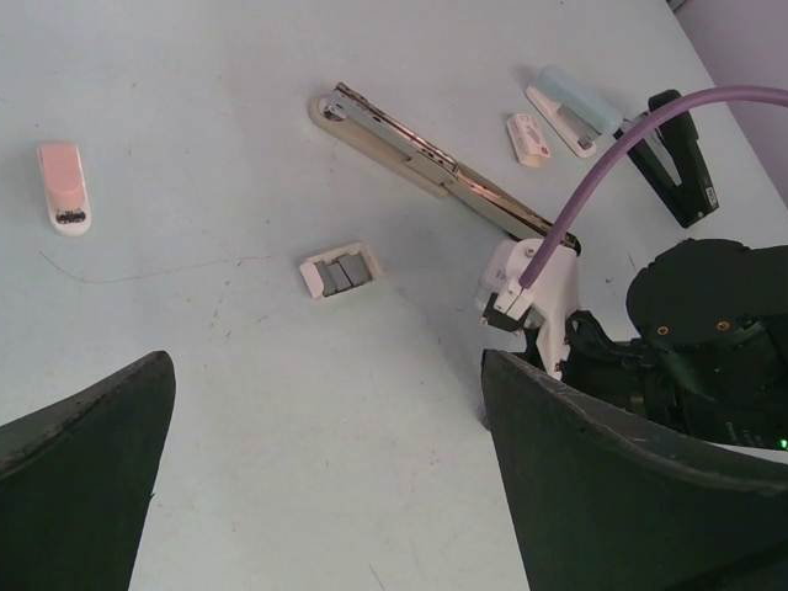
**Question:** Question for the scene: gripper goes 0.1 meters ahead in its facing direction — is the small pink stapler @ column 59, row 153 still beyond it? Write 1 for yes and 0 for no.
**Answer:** 1

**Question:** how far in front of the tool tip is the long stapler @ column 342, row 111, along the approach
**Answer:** That'd be 13.9 inches.

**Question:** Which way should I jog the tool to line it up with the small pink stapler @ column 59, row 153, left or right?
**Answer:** Pretty sure it's left.

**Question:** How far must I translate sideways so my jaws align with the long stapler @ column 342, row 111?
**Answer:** Should be 0.5 inches to the right.

